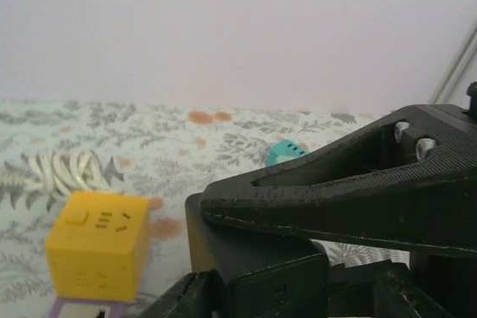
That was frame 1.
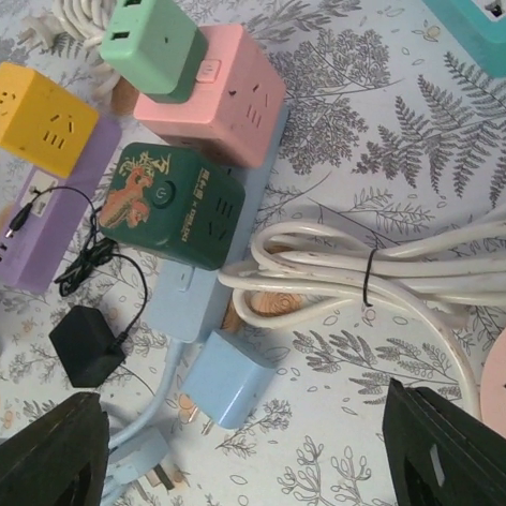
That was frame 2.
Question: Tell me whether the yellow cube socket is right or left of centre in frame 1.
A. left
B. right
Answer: A

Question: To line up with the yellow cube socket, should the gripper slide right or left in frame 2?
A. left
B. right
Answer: A

